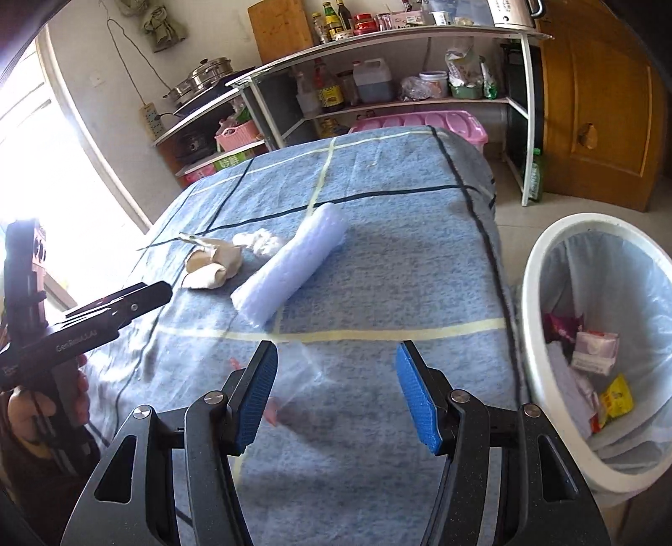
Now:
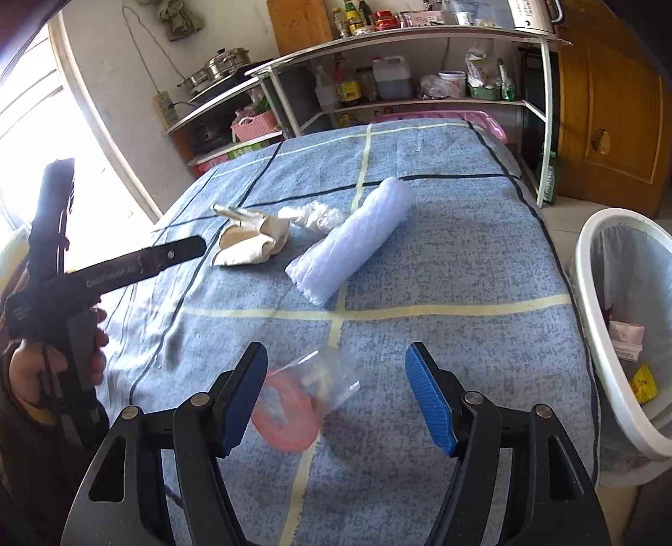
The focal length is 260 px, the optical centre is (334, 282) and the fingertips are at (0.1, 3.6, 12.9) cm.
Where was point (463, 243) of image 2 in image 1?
[393, 266]
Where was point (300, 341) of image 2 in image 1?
[243, 359]
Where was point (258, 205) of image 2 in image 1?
[224, 227]
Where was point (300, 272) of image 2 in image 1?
[238, 300]
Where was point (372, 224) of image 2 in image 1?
[302, 253]
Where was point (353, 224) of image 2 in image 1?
[284, 255]
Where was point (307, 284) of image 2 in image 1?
[243, 310]
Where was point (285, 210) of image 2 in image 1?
[239, 237]
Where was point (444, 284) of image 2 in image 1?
[367, 310]
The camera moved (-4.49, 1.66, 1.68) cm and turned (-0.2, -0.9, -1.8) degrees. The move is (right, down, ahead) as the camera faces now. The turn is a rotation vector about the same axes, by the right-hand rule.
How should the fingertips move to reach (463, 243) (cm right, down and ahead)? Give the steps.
Same point in image 1: (393, 266)
Lens distortion: too large to triangulate
Depth by eye ≈ 16.4 cm
Right of the camera ≈ 9.1 cm
Down from the camera ≈ -2.8 cm
Offset = (right, down, depth) - fingertips = (9.1, -2.8, 16.4) - (0.1, 3.6, 12.9) = (9.0, -6.4, 3.5) cm
Between the fingers? no
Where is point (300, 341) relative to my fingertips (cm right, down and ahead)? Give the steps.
Same point in image 1: (243, 359)
Lens distortion: too large to triangulate
Depth by eye ≈ 16.0 cm
Right of the camera = (x - centre x) × depth / focal length = (300 - 334) × 16.0 / 260 = -2.1 cm
Down from the camera = (y - centre y) × depth / focal length = (341 - 282) × 16.0 / 260 = 3.6 cm
Offset = (right, down, depth) - fingertips = (-2.1, 3.6, 16.0) - (0.1, 3.6, 12.9) = (-2.2, 0.0, 3.1) cm
Between the fingers? no
